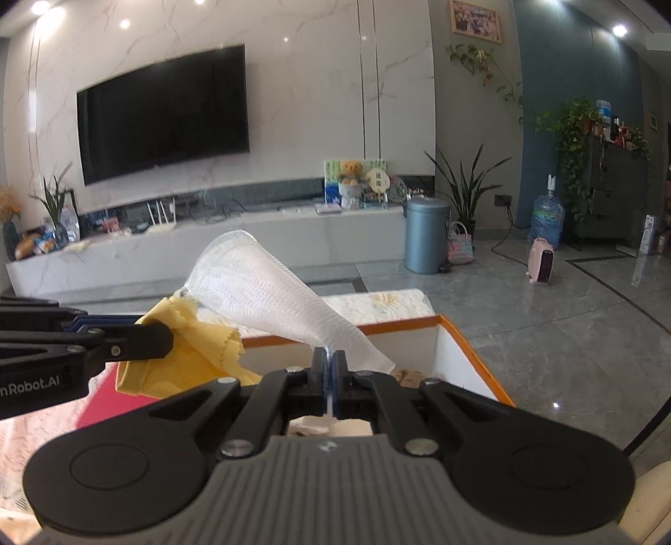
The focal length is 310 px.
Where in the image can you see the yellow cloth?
[197,356]

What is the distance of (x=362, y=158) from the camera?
182.9 cm

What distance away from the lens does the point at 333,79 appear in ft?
5.21

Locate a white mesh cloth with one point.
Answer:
(269, 294)

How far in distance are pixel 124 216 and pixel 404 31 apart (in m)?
2.19

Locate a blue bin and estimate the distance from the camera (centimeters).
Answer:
(426, 235), 160.0 centimeters

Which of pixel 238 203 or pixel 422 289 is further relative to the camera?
pixel 238 203

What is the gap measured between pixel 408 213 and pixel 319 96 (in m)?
0.87

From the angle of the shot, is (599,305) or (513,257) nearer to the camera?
(599,305)

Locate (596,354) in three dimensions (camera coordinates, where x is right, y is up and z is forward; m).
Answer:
(1.108, -0.302, 0.938)

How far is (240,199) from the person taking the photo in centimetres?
185.4

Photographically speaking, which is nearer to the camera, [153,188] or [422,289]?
[422,289]

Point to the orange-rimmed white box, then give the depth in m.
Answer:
(466, 356), 0.318 m

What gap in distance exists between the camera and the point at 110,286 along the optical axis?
169.4 cm

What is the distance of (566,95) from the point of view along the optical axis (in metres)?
1.62

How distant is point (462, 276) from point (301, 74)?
1.50 m

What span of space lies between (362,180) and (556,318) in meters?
1.33

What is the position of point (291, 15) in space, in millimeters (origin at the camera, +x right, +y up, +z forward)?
(-242, 1597, 1365)

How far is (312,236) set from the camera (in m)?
1.75

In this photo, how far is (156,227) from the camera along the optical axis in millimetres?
1701

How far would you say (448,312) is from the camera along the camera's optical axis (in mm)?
1348
